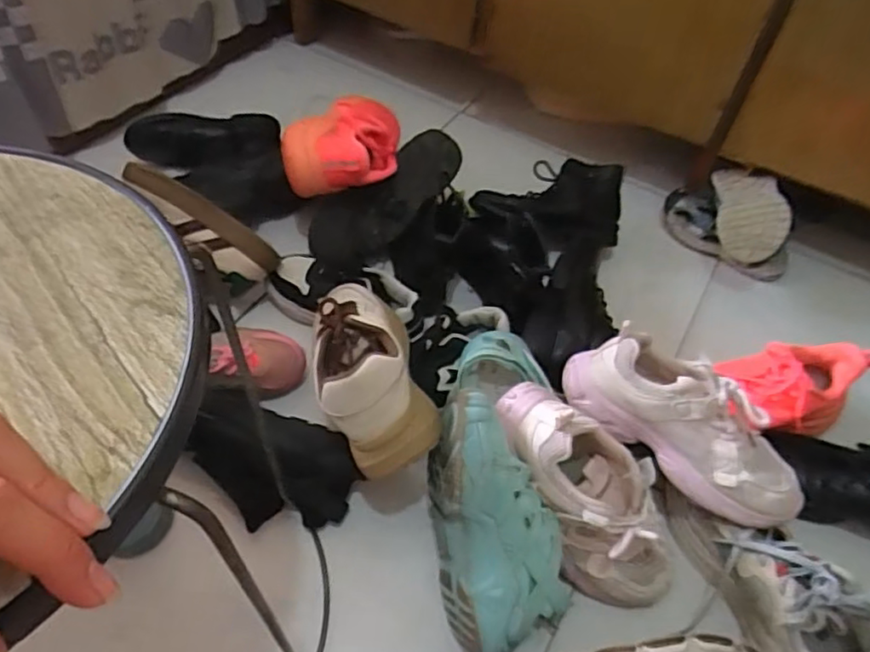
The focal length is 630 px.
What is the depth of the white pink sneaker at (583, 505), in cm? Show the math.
Edges: (533, 382), (625, 607)
True size across the line of sight ≈ 22.0 cm
Size in the image = √((625 - 533)² + (607 - 382)²) = 243 px
Distance = focal length × true size / size in the image = 630 × 22.0 / 243 = 57.0 cm
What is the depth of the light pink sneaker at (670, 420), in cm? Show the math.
Edges: (586, 350), (796, 517)
True size across the line of sight ≈ 26.1 cm
Size in the image = √((796 - 586)² + (517 - 350)²) = 268 px
Distance = focal length × true size / size in the image = 630 × 26.1 / 268 = 61.4 cm
